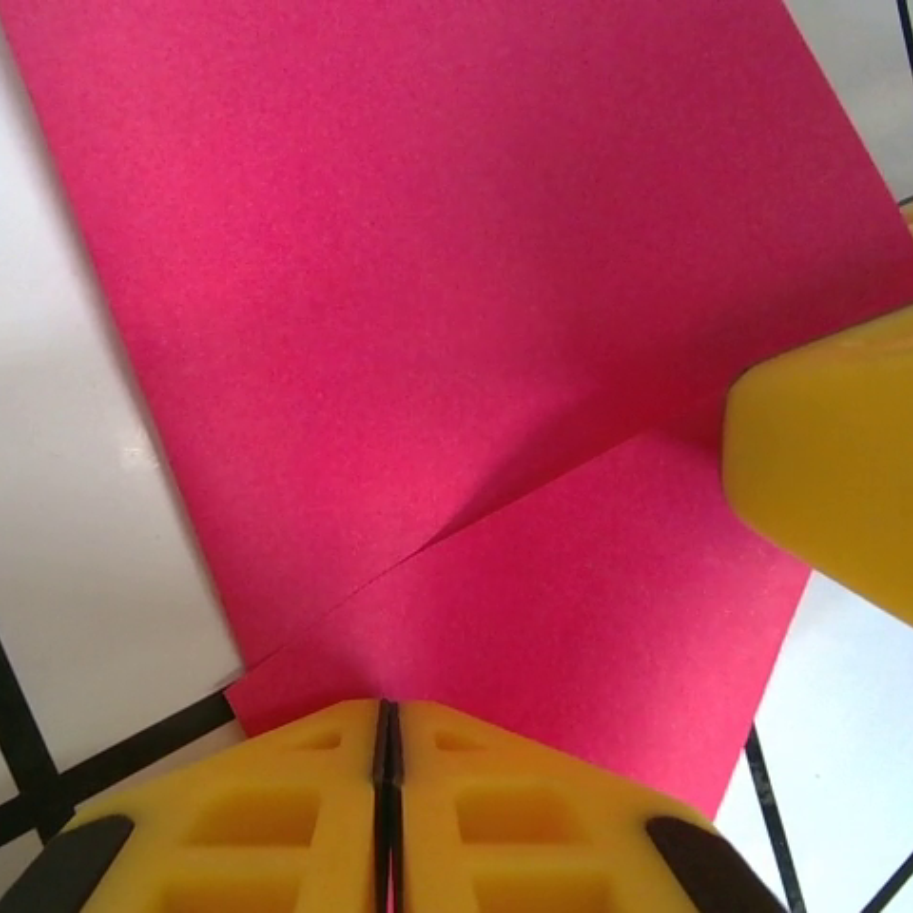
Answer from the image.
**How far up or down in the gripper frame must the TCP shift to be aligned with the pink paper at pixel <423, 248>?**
5.4 cm up.

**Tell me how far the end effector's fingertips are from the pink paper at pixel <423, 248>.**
6.2 cm.

